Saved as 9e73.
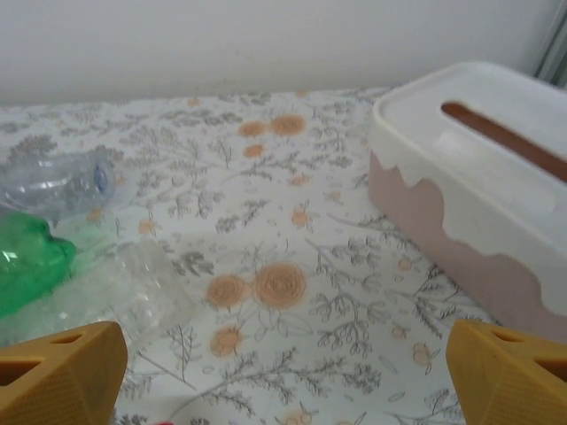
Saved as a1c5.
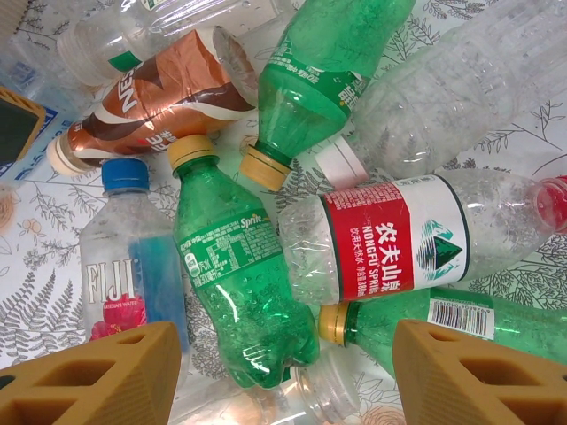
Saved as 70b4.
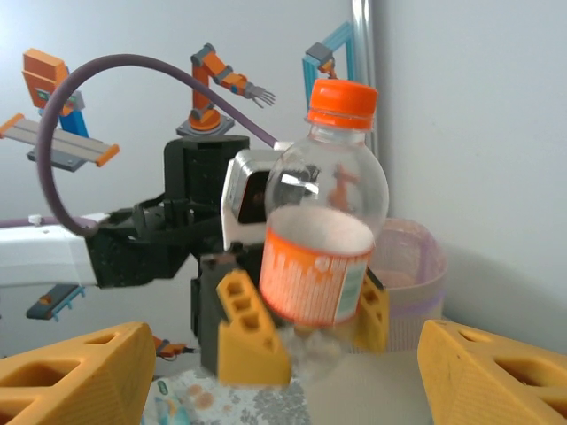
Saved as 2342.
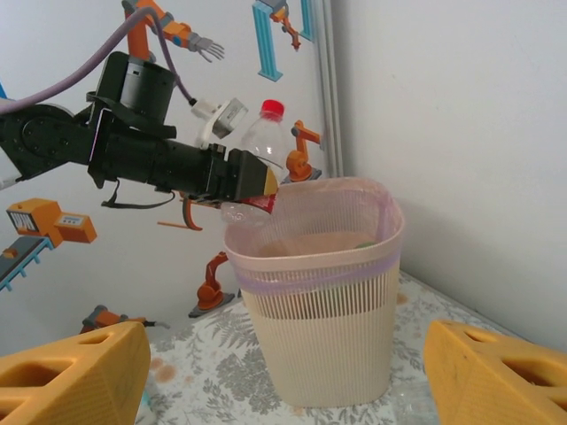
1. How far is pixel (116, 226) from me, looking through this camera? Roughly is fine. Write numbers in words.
Seven hundred seven millimetres
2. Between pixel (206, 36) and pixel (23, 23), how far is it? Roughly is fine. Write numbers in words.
Two hundred ninety-eight millimetres
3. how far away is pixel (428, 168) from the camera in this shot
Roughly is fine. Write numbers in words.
Seven hundred thirty-eight millimetres
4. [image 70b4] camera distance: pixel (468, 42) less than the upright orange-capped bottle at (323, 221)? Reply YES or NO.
NO
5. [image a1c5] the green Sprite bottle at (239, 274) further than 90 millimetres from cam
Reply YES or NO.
YES
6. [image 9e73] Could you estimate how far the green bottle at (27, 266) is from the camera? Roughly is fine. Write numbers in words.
Two hundred thirty-four millimetres
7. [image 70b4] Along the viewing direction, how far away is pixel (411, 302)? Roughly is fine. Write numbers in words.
Four hundred thirty-four millimetres
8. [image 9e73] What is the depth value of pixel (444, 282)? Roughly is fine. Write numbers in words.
Two hundred fifty-two millimetres
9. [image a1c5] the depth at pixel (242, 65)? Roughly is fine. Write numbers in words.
Two hundred seventeen millimetres
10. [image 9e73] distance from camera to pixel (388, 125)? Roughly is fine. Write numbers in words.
Two hundred forty millimetres
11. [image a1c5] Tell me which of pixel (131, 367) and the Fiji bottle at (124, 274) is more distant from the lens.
The Fiji bottle at (124, 274)
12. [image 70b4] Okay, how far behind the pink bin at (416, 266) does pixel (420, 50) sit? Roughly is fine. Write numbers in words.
One hundred sixty-eight millimetres
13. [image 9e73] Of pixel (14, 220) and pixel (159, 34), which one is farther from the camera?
Pixel (159, 34)
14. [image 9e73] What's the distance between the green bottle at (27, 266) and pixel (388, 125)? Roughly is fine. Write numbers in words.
Two hundred sixty-four millimetres
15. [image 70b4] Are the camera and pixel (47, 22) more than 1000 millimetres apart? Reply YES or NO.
NO
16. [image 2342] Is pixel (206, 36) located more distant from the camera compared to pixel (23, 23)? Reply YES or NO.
YES
